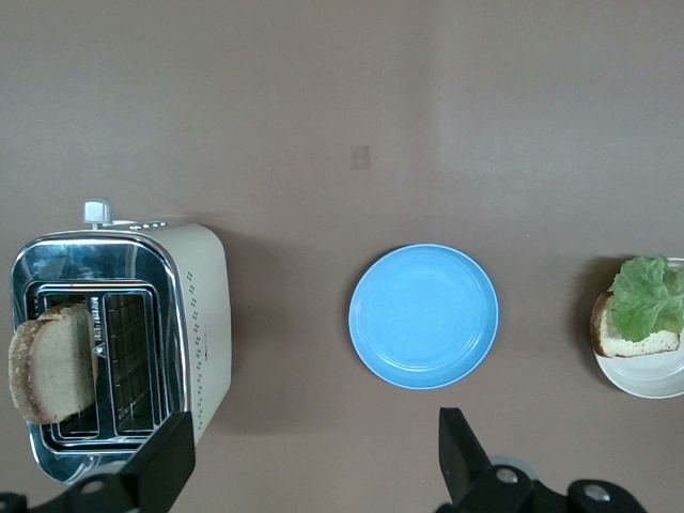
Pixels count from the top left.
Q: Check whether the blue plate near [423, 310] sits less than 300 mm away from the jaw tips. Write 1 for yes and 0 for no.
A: 0
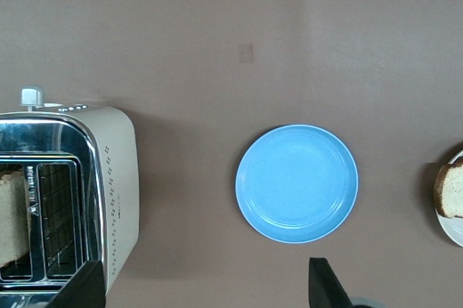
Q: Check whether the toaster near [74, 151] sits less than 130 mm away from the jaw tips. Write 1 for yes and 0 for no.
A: 0
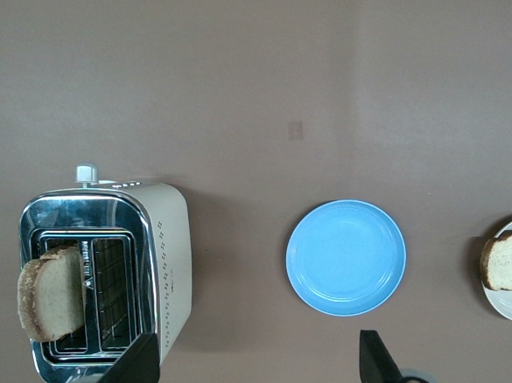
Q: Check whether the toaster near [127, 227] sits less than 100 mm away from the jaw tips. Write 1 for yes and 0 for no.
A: 0
